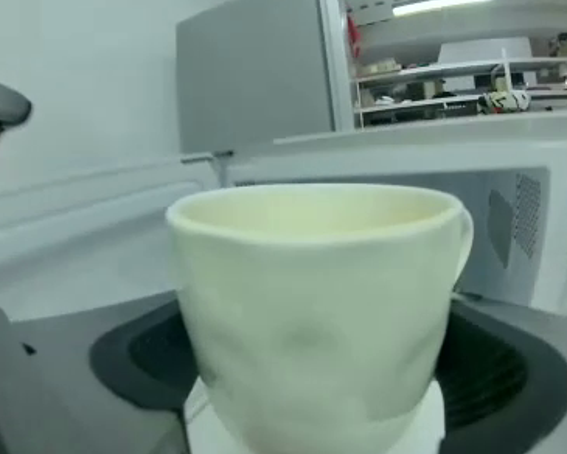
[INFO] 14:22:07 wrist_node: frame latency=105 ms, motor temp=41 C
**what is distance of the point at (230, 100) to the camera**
61.4cm.

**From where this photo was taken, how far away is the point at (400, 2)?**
188.0cm.

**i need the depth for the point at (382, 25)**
215.4cm.

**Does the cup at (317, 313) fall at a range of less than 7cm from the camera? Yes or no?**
Yes.

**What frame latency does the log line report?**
105 ms

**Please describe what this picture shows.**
A pale cup with a handle is seen close up from a gripper camera, in front of an open white appliance that looks like a microwave, with cluttered shelves in the background.

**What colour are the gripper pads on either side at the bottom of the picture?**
Black

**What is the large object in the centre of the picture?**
A cup

